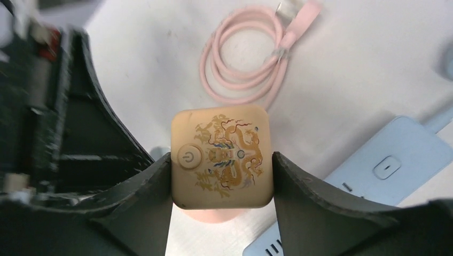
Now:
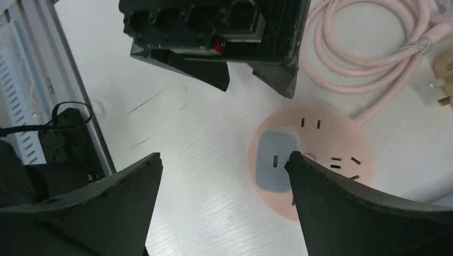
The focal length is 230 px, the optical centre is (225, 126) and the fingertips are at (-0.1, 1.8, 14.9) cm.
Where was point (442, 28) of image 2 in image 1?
[288, 34]
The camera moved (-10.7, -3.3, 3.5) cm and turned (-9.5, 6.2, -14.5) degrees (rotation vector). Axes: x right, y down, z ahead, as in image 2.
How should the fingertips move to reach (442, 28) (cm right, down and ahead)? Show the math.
Match in image 1: (288, 34)
Lens distortion: small
Without the rotation = (288, 34) rotated by (9.5, -6.2, 14.5) degrees = (293, 7)
Disparity in x = 293 - 442 = -149 px
Pixels from centre = 293 - 225 = 68 px
Depth = (focal length * move right - pixels from centre * move ahead) / disparity = (230 * (-10.7) - 68 * 3.5) / (-149) = (-2461 - 238) / (-149) = -2699 / (-149) = 18.1 cm
Right of the camera ~ 17.3 cm
Down from the camera ~ -7.8 cm
From the fingertips = (right, down, depth) - fingertips = (17.3, -7.8, 18.1) - (-0.1, 1.8, 14.9) = (17.4, -9.6, 3.2) cm
Between the fingers? no
